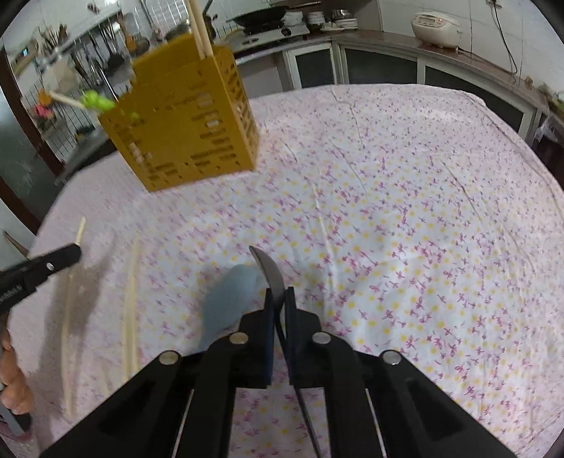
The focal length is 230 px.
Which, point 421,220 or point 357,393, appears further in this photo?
point 421,220

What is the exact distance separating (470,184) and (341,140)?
14.9 cm

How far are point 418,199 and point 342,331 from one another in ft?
0.412

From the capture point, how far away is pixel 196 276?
0.171m

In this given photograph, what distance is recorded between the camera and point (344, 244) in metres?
0.161

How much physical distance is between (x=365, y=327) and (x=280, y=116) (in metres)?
0.285

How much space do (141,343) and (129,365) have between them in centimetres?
2.5

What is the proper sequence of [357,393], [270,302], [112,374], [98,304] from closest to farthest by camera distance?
[357,393], [270,302], [112,374], [98,304]

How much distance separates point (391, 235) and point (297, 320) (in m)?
0.104

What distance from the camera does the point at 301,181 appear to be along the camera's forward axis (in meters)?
0.209

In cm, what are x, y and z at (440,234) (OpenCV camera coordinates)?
(12.3, 0.3, 14.6)

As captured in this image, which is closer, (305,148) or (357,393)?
(357,393)

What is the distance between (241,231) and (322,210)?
0.069m

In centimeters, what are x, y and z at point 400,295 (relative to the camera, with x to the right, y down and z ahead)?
(7.7, 4.2, 12.9)

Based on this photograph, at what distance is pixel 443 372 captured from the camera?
91 mm

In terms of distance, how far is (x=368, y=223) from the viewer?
0.167 meters

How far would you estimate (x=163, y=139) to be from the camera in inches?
7.98

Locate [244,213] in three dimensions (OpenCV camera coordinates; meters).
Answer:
(-0.033, -0.014, 0.201)

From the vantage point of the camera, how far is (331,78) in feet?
3.542

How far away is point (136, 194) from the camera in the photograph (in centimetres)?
26.7

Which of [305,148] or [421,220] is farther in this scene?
[305,148]

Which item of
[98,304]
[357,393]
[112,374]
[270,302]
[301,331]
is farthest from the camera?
[98,304]

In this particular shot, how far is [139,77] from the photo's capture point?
19.5 centimetres
